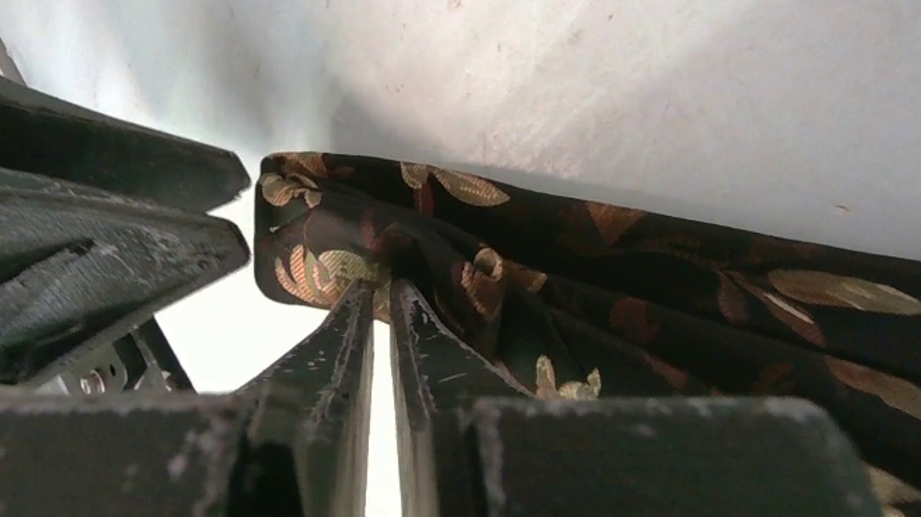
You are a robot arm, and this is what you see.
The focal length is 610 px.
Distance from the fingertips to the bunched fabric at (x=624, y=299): 57 millimeters.
